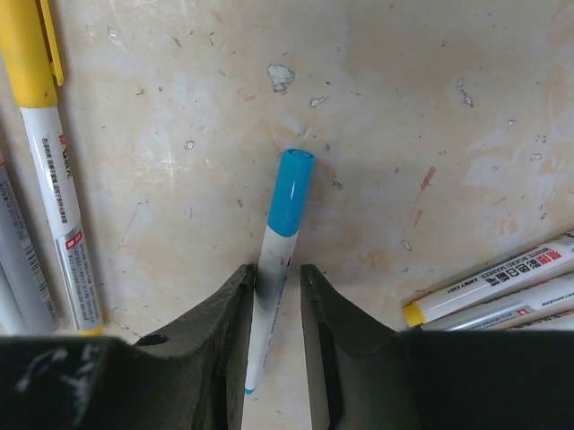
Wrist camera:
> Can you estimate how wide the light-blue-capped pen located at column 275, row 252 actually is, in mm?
around 12 mm
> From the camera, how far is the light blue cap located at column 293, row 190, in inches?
around 4.9 in
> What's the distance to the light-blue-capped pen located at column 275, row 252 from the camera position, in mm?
around 136 mm
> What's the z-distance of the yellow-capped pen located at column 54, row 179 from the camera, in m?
around 0.117 m
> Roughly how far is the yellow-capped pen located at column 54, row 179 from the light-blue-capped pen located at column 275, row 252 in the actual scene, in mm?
around 81 mm
